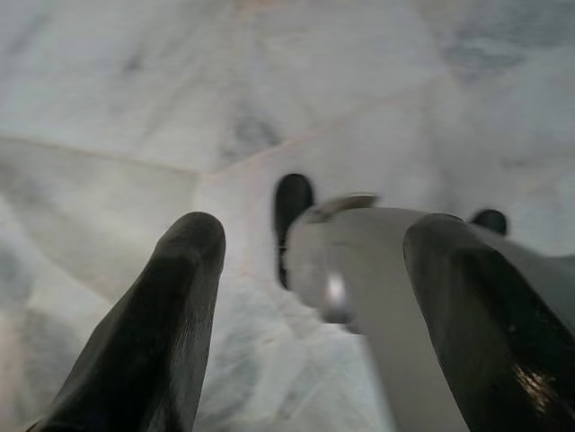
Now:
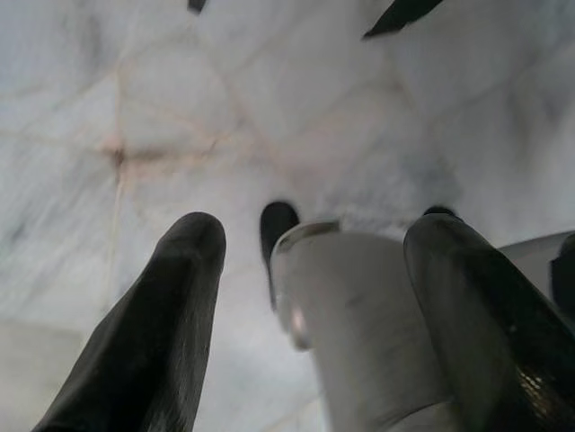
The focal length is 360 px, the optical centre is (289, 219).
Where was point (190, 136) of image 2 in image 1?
out of view
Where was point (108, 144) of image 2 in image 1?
out of view
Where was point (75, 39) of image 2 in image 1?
out of view
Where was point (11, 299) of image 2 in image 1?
[125, 136]
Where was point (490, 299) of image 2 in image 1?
on the gripper
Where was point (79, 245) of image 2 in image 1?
[196, 78]
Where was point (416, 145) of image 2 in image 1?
out of view
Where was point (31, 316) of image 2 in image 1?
[146, 154]
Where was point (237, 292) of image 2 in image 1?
[358, 130]
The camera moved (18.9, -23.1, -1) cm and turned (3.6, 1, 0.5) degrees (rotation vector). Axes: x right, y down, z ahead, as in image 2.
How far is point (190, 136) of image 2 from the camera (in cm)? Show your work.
Same point in image 1: out of view, so can't triangulate
Depth by eye: about 58.5 cm
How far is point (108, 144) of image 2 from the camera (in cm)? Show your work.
Same point in image 1: out of view, so can't triangulate
Depth by eye: about 58.2 cm
